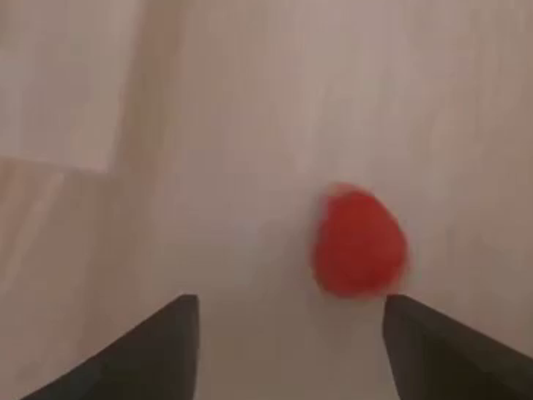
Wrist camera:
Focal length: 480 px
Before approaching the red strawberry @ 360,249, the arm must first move 1.5 cm right and 1.1 cm up.
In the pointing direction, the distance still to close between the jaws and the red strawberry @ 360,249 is 0.9 cm.
